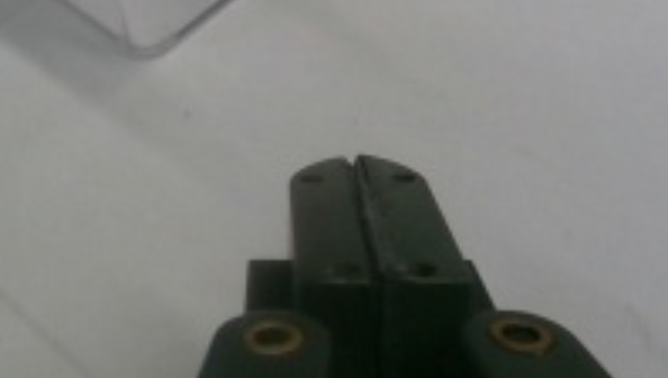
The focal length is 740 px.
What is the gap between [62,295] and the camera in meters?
0.162

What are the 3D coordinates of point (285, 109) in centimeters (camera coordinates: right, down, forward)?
(-1.3, -2.1, 19.3)

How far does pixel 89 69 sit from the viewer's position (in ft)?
0.644

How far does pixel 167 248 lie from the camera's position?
0.556 feet

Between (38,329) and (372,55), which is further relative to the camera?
(372,55)

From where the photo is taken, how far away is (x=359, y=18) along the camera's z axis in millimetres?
211

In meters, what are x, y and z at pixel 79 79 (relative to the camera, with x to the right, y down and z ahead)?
(-0.069, -0.030, 0.194)

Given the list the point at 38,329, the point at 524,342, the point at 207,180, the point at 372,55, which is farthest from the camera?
the point at 372,55

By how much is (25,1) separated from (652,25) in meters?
0.183

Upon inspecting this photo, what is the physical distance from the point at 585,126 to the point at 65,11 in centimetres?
14.8

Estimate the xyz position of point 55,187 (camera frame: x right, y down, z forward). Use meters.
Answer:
(-0.069, 0.000, 0.176)

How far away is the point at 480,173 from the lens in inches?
7.33

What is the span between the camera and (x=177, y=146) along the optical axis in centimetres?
18.5

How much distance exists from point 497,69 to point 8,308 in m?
0.139

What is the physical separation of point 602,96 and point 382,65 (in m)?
0.059

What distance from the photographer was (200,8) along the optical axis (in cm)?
20.8

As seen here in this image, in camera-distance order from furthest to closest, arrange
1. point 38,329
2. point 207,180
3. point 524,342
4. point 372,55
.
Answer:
point 372,55, point 207,180, point 38,329, point 524,342

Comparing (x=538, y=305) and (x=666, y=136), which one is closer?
(x=538, y=305)

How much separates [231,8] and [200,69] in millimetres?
24

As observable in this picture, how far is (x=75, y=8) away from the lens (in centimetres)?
20.6

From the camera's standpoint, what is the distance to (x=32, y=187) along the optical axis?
0.176m
